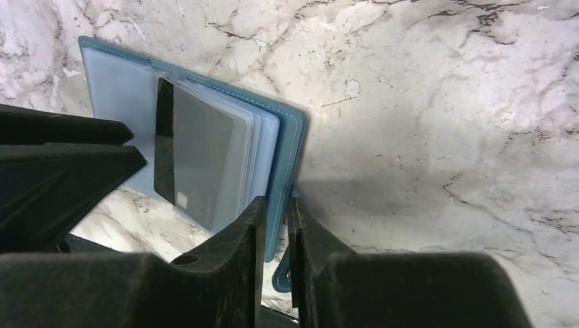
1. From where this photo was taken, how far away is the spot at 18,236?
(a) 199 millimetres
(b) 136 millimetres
b
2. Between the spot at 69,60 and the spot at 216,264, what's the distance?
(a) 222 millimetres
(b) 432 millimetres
a
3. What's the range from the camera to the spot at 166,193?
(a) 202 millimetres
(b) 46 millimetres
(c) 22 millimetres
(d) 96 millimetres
a
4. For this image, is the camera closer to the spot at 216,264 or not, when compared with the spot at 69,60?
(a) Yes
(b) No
a
